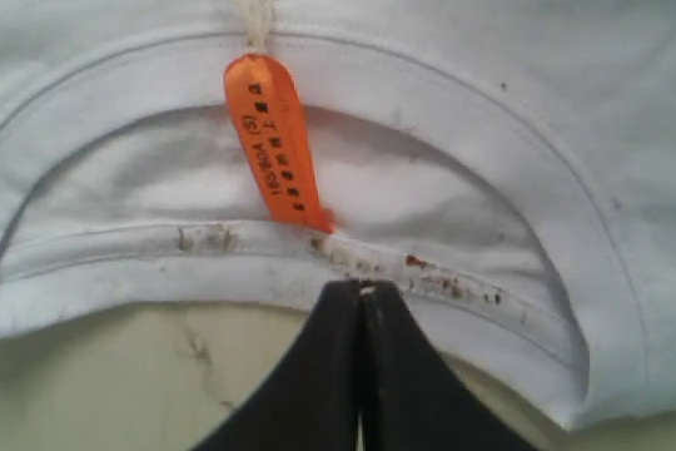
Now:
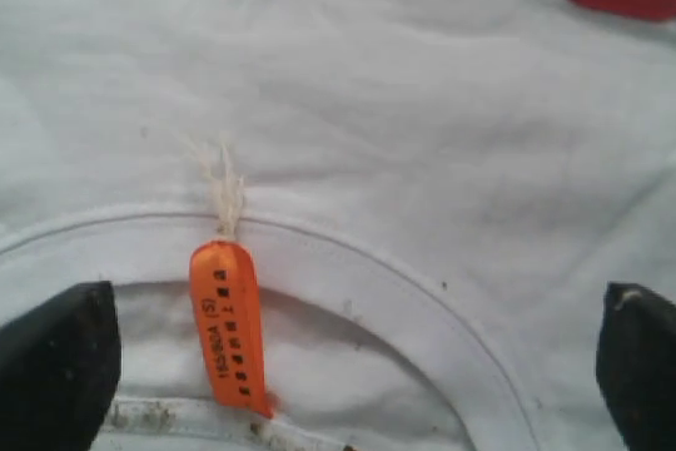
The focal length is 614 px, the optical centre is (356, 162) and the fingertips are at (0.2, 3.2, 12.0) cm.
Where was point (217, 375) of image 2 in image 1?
[269, 193]
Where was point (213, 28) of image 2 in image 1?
out of view
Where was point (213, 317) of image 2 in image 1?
[256, 134]
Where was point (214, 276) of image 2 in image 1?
[250, 90]
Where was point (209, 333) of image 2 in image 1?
[255, 151]
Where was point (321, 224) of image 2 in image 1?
[360, 32]
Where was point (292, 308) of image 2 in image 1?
[340, 125]
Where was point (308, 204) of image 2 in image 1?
[344, 10]
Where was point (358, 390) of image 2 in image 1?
[417, 201]
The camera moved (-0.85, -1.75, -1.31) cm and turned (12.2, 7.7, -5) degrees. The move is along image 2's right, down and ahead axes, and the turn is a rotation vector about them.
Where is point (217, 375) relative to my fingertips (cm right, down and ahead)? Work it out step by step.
Same point in image 1: (269, 193)
Lens distortion: small
Corrected for the turn = (269, 193) rotated by (-12.2, -7.7, 5) degrees = (169, 318)
Shift in y = 318 - 375 = -57 px
Pixels from centre = 318 - 162 = 156 px
Depth = (focal length * move down - pixels from centre * move ahead) / shift = (614 * (-1.75) - 156 * (-1.31)) / (-57) = (-1074.5 - (-204.36)) / (-57) = -870.14 / (-57) = 15.3 cm
Right of the camera = (x - centre x) * depth / focal length = (217 - 356) * 15.3 / 614 = -3.5 cm
Down from the camera = (y - centre y) * depth / focal length = (375 - 162) * 15.3 / 614 = 5.3 cm
From the fingertips = (right, down, depth) - fingertips = (-3.5, 5.3, 15.3) - (0.2, 3.2, 12.0) = (-3.7, 2.1, 3.3) cm
If I closed now, would that point be between the fingertips? no
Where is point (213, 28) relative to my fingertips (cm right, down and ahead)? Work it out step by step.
Same point in image 1: out of view, so can't triangulate
Depth by eye ~ 16.7 cm
Right of the camera = (x - centre x) * depth / focal length = (213 - 356) * 16.7 / 614 = -3.9 cm
Down from the camera = (y - centre y) * depth / focal length = (28 - 162) * 16.7 / 614 = -3.6 cm
From the fingertips = (right, down, depth) - fingertips = (-3.9, -3.6, 16.7) - (0.2, 3.2, 12.0) = (-4.1, -6.8, 4.7) cm
If I closed now, would that point be between the fingertips? no
